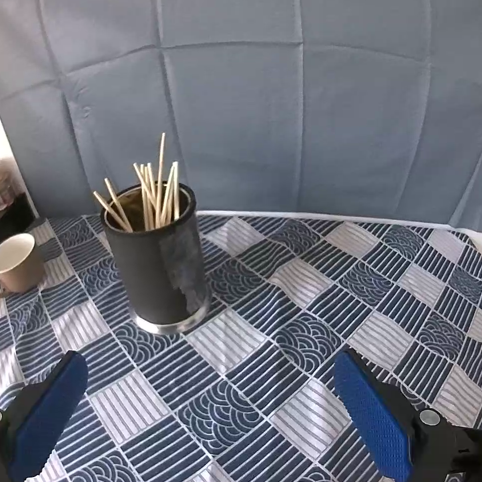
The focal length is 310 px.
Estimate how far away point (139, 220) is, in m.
0.38
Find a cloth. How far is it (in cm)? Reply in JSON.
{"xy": [211, 454], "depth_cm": 28.1}
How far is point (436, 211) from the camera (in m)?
0.48
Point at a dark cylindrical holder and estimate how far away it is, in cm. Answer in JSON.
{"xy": [161, 262], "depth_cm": 32.3}
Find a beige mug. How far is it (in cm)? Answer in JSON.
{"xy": [20, 249], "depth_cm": 48.3}
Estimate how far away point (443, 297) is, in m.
0.38
